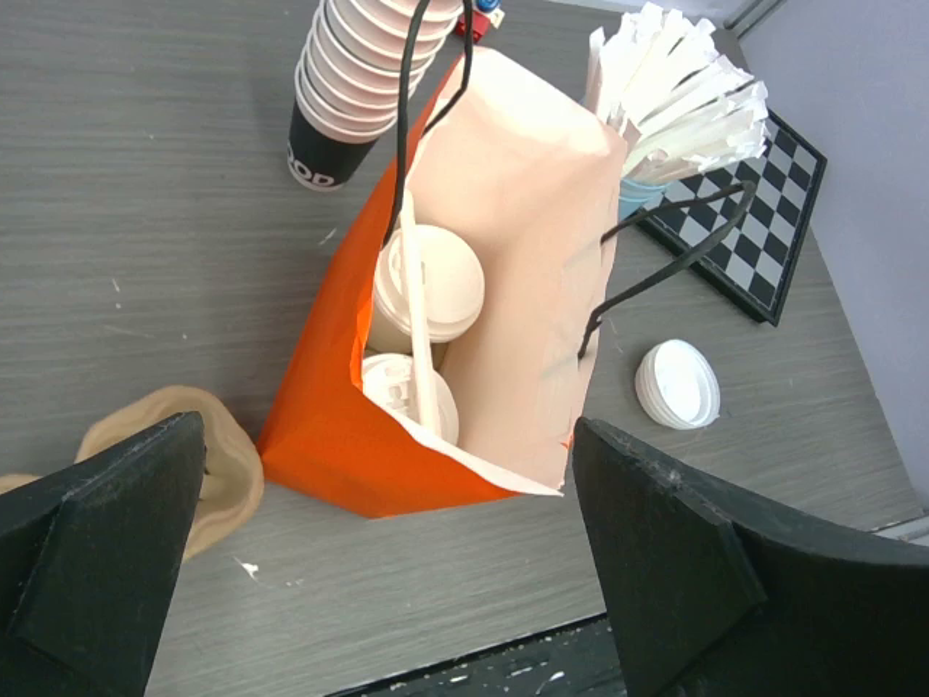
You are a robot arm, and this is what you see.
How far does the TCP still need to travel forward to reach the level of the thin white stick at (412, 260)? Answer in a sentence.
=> Along the tool axis, the thin white stick at (412, 260) sits beyond the tool tip by 23.4 cm.
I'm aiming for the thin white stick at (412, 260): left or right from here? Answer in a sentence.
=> Measured against the claw, the thin white stick at (412, 260) lies right.
